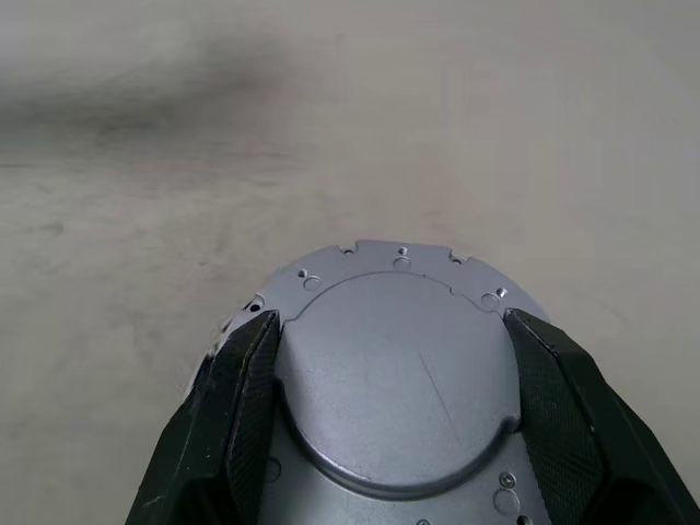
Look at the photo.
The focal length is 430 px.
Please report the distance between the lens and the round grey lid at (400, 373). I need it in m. About 0.092 m.
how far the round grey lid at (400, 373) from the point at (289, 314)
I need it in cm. I'd say 3.0 cm.
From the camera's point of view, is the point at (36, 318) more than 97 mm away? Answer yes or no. yes
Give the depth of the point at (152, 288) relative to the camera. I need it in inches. Roughly 5.2 in.
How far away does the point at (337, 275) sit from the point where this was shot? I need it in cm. 11.0 cm from the camera.
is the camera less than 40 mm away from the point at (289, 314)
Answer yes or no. no
